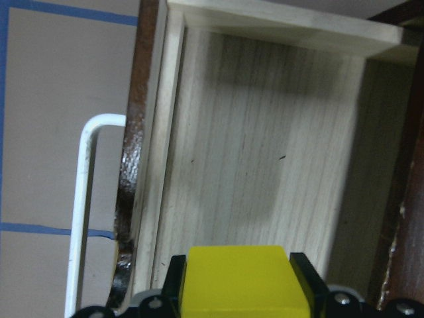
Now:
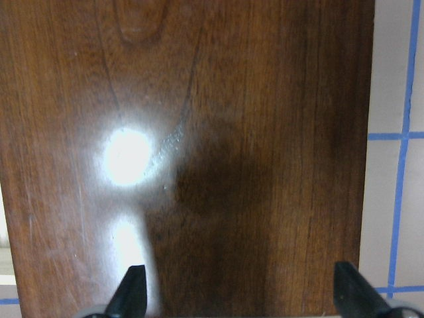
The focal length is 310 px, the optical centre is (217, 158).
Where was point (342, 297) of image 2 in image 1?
on the gripper
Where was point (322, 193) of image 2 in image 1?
out of view
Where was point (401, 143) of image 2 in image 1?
out of view
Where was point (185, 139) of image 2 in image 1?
out of view
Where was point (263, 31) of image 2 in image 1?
out of view
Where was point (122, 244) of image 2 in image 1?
out of view
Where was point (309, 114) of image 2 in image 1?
out of view
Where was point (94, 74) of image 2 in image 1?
out of view
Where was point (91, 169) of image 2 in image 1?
out of view
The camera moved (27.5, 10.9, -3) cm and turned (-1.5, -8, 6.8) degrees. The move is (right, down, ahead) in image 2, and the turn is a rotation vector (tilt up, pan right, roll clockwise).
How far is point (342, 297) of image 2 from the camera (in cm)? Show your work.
Match in image 1: it moves with the camera, so can't triangulate
Depth ~ 13.2 cm
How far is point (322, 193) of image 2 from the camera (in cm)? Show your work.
Match in image 1: out of view, so can't triangulate
Depth ~ 22.5 cm
